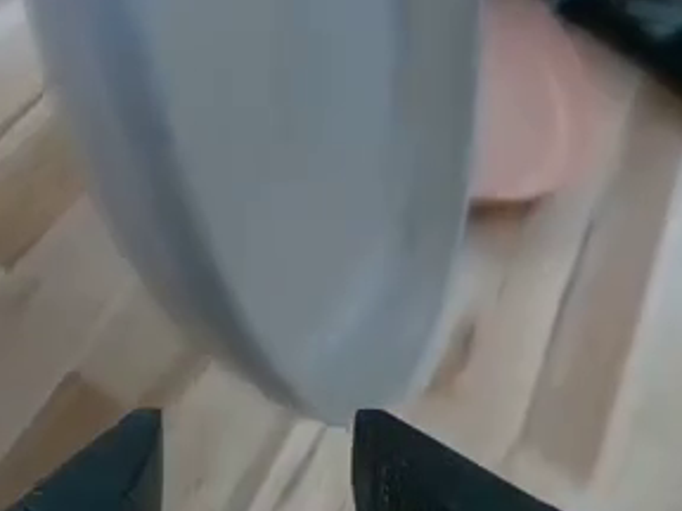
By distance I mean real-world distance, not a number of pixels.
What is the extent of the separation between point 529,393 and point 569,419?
2.3cm

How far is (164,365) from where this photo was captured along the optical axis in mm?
306

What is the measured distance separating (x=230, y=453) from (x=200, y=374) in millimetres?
35

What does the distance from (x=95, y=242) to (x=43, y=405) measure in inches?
3.05

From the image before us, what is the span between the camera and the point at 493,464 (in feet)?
1.161

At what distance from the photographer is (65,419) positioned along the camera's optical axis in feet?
0.908

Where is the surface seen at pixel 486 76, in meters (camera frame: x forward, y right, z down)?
(0.489, 0.083, -0.106)

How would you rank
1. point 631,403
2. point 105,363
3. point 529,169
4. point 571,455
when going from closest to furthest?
1. point 105,363
2. point 571,455
3. point 631,403
4. point 529,169

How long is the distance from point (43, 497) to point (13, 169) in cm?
28.1

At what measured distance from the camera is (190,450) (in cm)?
29.4

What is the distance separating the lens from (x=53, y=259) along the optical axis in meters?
0.307

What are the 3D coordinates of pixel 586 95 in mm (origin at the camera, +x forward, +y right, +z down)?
(522, 149, -98)

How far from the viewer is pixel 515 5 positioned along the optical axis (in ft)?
1.715

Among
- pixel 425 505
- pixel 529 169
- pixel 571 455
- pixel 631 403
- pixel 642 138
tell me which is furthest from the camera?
pixel 642 138

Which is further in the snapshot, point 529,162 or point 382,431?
point 529,162

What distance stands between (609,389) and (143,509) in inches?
14.36

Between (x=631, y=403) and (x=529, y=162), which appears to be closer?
(x=631, y=403)

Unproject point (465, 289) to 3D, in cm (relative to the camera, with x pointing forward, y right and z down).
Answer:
(39.9, 5.9, 1.8)

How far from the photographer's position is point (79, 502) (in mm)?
69

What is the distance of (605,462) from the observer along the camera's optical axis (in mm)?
382

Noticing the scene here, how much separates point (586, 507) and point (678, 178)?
0.243m

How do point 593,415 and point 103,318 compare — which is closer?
point 103,318

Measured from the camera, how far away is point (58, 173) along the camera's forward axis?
328mm
